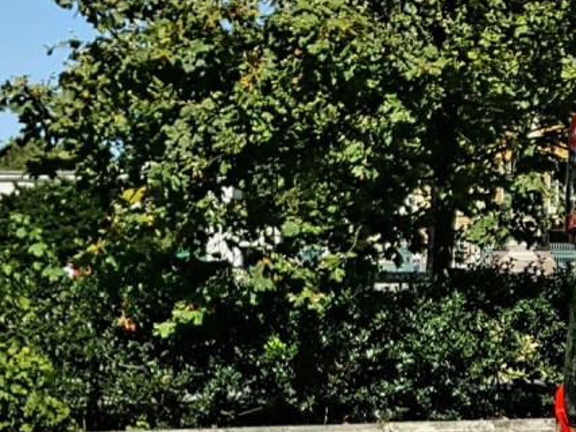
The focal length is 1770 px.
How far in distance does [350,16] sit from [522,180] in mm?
3838

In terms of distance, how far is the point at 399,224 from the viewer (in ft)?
56.8

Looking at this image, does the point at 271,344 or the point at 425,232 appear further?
the point at 425,232

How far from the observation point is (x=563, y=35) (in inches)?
739

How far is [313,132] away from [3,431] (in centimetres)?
391

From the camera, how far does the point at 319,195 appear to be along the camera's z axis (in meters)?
16.4

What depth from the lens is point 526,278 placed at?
17.2 metres

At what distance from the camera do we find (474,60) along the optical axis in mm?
16892

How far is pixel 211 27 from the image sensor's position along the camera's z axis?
1701cm

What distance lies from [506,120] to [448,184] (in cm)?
97

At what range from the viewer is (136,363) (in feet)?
53.7

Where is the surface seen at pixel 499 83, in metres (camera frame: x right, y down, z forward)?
(2.08, -1.31, 17.37)

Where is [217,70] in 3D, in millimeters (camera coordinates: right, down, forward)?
(-660, -1385, 17176)

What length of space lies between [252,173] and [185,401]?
2.21 metres

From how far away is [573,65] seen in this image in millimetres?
18211

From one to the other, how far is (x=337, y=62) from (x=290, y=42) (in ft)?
3.05

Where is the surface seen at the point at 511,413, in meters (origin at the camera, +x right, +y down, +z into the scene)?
(2.13, 1.88, 16.69)

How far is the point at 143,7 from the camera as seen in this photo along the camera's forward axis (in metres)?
18.5

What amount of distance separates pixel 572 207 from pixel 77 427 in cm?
495
